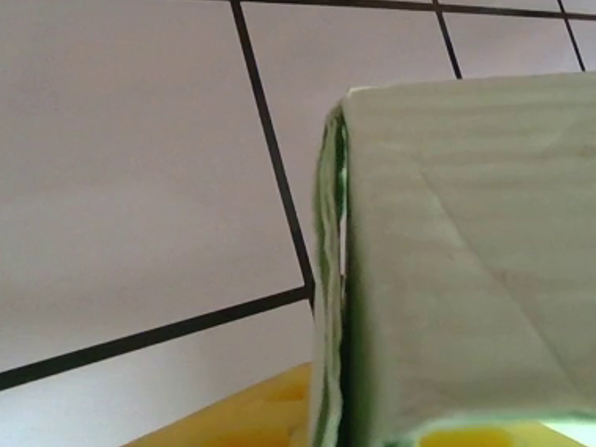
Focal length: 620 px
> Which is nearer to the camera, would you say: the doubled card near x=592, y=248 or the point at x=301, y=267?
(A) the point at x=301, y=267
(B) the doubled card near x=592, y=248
(B) the doubled card near x=592, y=248
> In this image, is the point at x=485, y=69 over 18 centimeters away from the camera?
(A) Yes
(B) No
(A) Yes
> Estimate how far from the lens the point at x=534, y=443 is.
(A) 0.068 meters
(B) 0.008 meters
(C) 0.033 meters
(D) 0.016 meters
(A) 0.068 meters
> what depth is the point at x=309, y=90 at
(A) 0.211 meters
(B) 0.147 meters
(A) 0.211 meters
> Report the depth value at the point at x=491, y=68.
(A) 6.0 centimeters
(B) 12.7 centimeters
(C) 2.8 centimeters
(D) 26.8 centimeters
(D) 26.8 centimeters
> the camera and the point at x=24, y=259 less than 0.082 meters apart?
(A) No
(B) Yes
(A) No
